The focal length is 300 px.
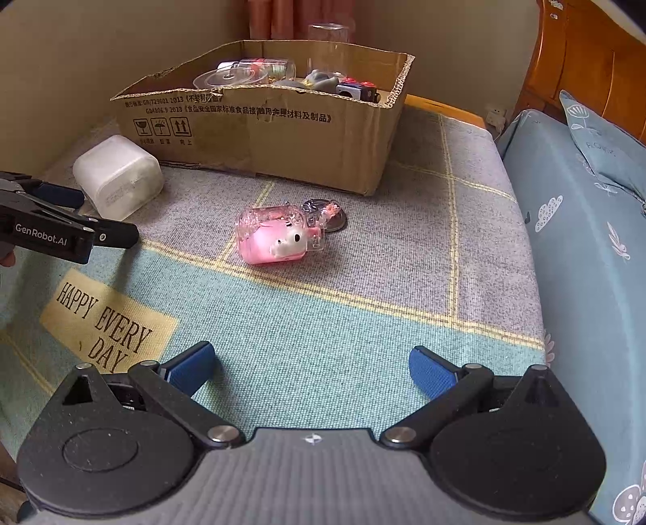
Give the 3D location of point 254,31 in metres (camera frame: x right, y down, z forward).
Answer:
(-0.144, -0.594, 0.532)

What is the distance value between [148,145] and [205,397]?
228 mm

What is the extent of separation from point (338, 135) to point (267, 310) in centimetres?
11.9

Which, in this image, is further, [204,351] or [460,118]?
[460,118]

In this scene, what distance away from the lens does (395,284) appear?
0.18 metres

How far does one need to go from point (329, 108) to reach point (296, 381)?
159mm

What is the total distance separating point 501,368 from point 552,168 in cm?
79.4

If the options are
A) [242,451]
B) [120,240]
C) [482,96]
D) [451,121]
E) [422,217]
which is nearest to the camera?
[242,451]

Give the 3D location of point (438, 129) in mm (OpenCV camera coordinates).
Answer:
(149, -179, 309)

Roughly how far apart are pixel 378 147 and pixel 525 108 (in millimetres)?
1168

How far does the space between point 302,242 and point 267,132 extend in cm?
9.0

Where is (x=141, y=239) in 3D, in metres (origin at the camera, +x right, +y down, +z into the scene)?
(-0.127, -0.028, 0.193)

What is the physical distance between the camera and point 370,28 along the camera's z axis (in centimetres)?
91.8

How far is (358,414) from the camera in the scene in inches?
5.26

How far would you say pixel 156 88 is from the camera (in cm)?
24.0

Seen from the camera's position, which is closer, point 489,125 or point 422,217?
point 422,217

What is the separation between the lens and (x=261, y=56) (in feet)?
1.13

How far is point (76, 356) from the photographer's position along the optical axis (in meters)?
0.14

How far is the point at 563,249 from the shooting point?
50.5 cm

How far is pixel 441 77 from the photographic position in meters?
1.00

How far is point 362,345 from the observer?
6.11 inches

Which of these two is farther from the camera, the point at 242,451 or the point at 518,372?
the point at 518,372

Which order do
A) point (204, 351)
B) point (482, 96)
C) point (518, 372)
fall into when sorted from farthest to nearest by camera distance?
point (482, 96) → point (518, 372) → point (204, 351)
